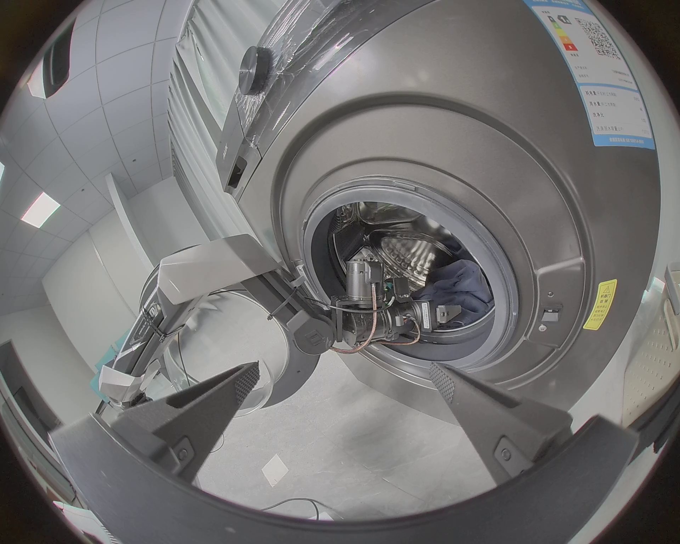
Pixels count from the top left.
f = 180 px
How far is pixel <413, 234> from pixel <341, 420> in cm? Digits only.
=> 65.6
distance from camera to pixel <305, 249> in cm? Digits only.
=> 30.3
What is the true 3D distance from pixel <318, 321> to pixel <257, 421> in cm? Digits only.
=> 81.5
Estimate how far from the lens pixel <497, 334> is. Give it in cm. Digits only.
=> 15.5
Pixel <341, 420> or pixel <318, 321>, which one's closer?
=> pixel <318, 321>
distance camera pixel <413, 234>
Give it in cm. Digits only.
=> 49.2
How far would I have to move to get from pixel <474, 238> to pixel <497, 334> in a straight line in cm? Digits only.
=> 11.7
depth from camera for pixel <257, 421>
Give it in cm. Digits only.
=> 63.8
